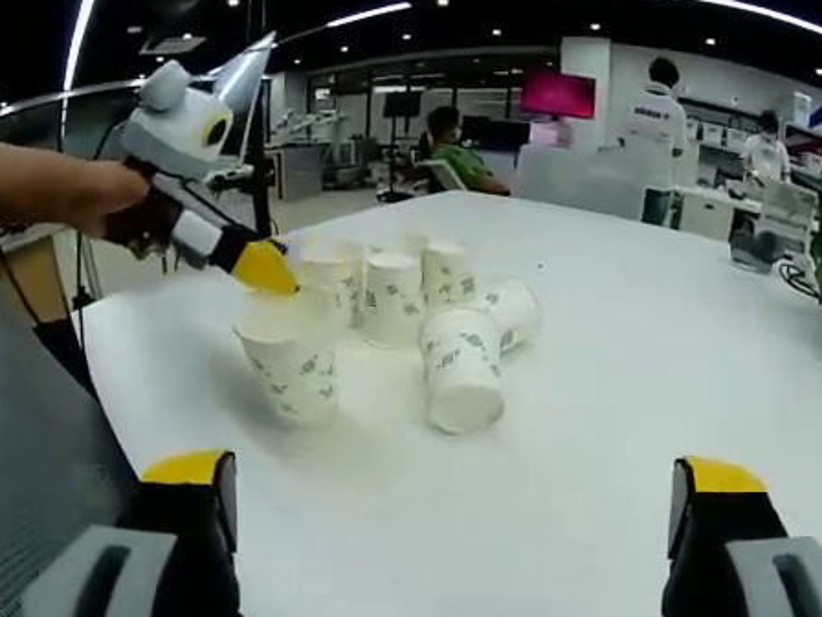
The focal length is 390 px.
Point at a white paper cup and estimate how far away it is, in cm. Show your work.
Location: (395, 305)
Edge pixels: (364, 297), (423, 302)
Size in the image = √((423 - 364)² + (302 - 297)²) = 59 px
Actual size ≈ 5.9 cm
Depth = focal length · actual size / size in the image = 390 · 5.9 / 59 = 39.0 cm
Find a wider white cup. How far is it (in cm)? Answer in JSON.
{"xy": [446, 274], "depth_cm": 41.6}
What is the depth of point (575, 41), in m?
4.330
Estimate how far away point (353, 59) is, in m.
5.109
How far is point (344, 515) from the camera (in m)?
0.198
